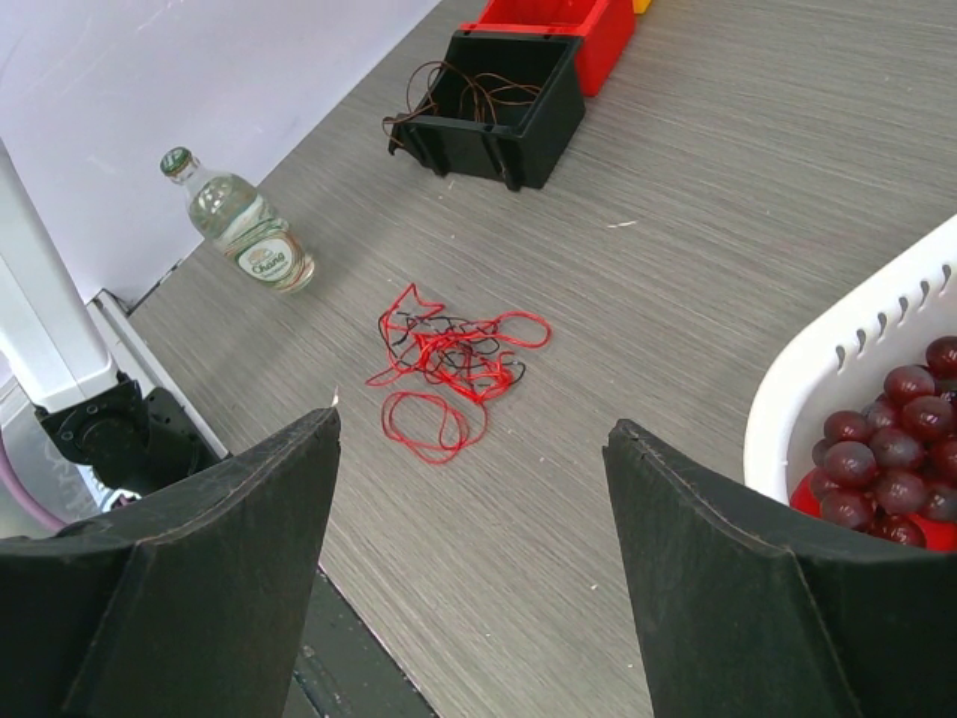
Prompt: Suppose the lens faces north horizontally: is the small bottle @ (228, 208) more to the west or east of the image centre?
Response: West

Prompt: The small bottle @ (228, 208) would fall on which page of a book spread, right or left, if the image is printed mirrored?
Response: Right

